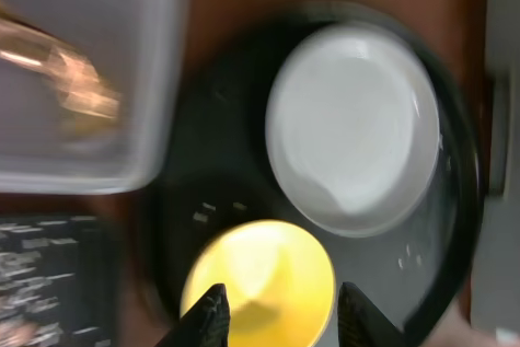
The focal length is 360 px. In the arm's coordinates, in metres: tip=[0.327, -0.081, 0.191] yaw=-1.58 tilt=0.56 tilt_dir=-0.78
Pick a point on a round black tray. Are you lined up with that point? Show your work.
Round black tray: pixel (214, 191)
Spot straight below the gripper: (181, 202)
Gap right in the image: about 0.027 m
Gap up in the image: about 0.008 m
Image right, in the arm's axes = (cos(yaw), sin(yaw)) = (cos(-1.58), sin(-1.58)) = (-0.009, -1.000)
Image up, in the arm's axes = (-sin(yaw), cos(yaw)) = (1.000, -0.009)
Move = gap right * image right + gap up * image up = 0.027 * (-0.009, -1.000) + 0.008 * (1.000, -0.009) = (0.008, -0.027) m
Goal = tip + move = (0.327, -0.081) + (0.008, -0.027) = (0.335, -0.108) m
Length of the move = sqrt(0.008^2 + (-0.027)^2) = 0.028 m
Lined up (within 0.02 m)? 0.028 >= 0.02, so no
